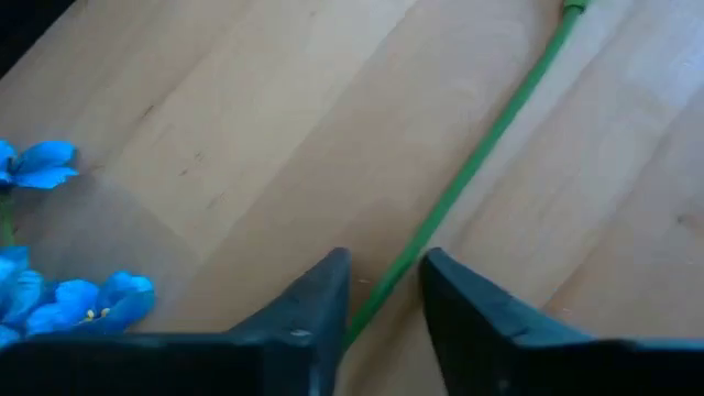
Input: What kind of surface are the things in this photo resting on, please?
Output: They are resting on a light brown surface that looks like wood.
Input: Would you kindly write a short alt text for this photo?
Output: A dark two-fingered gripper is positioned around a long green stem, with blue flowers off to the left.
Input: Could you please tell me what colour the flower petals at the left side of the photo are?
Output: Bright blue
Input: How far does the point at (451, 90) sit from the thin green stem at (483, 143)? [cm] A rough figure will do. Answer in a sentence.
Output: Between the thin green stem at (483, 143) and the point at (451, 90), the distance is 2 cm.
Input: The thin green stem at (483, 143) closer than the point at (262, 318)? Answer yes or no.
Output: no
